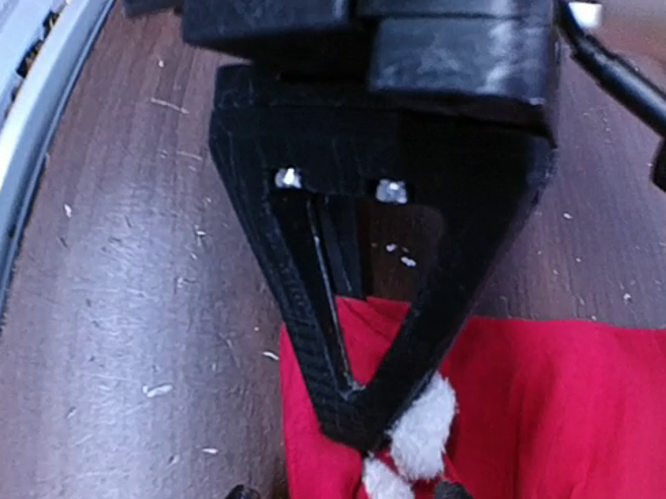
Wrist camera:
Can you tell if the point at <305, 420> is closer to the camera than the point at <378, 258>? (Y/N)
Y
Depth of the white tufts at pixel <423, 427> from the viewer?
9.7 cm
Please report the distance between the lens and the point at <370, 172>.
7.7 cm
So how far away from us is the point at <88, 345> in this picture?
11.8 cm
